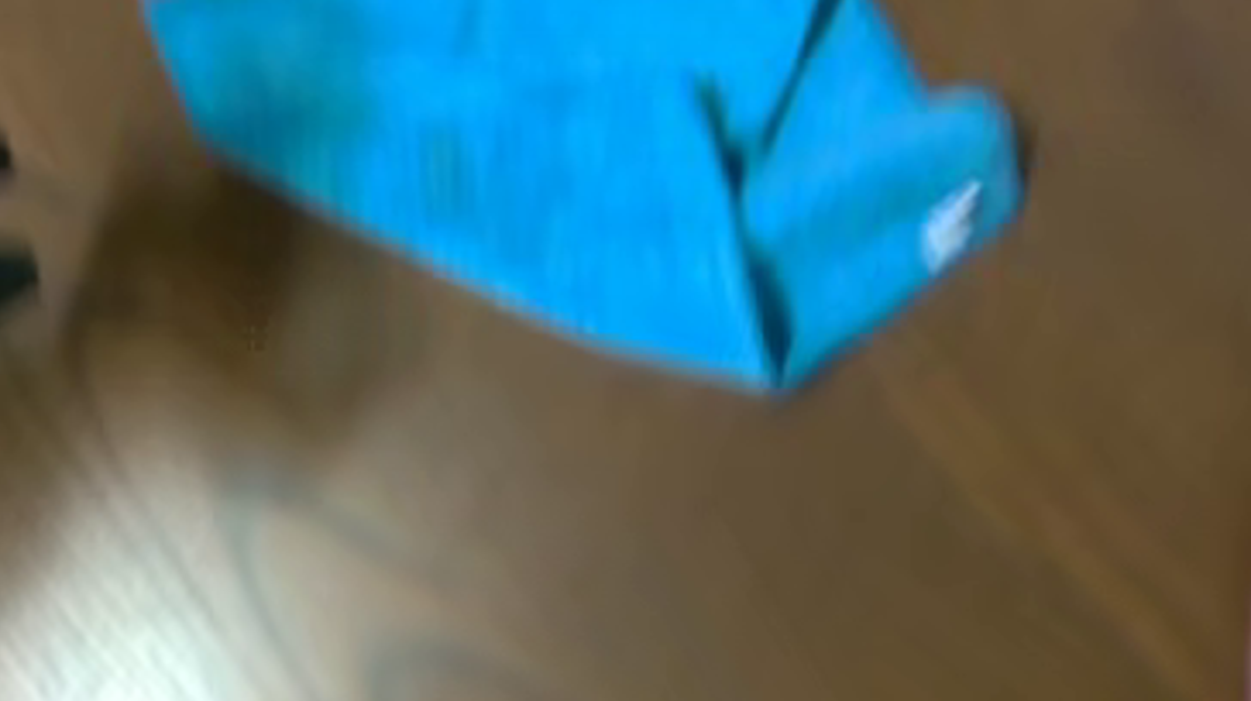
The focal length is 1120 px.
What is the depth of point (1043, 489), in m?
0.471
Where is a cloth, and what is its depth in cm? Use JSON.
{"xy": [627, 125], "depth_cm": 48.7}
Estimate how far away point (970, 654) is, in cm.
46.1
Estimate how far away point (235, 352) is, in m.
0.485
